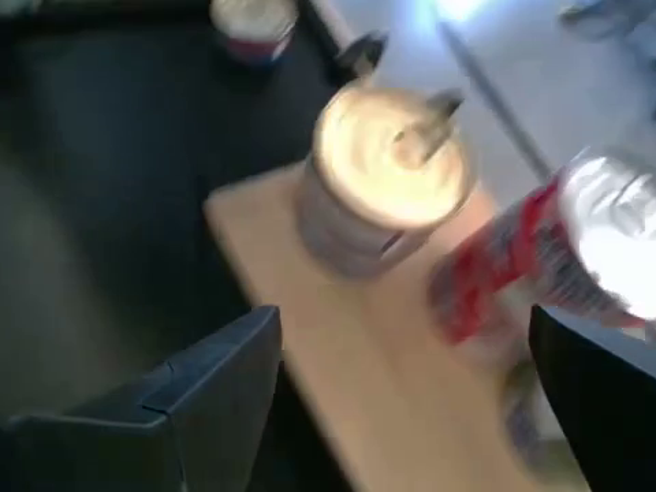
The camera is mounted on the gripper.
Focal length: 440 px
claw alignment to the can @ (383, 189) = 0.3 cm left; 0.7 cm up.
the tin @ (593, 248) sideways distance from gripper = 8.7 cm right.
forward reach from the jaw tips to the tin @ (593, 248) = 8.2 cm.
